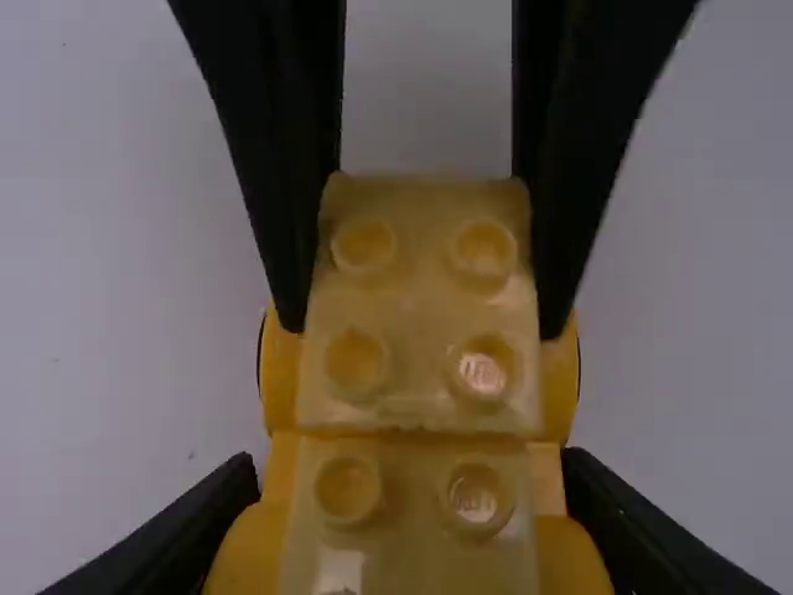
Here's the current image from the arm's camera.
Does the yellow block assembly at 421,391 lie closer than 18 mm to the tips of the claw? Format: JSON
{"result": false}
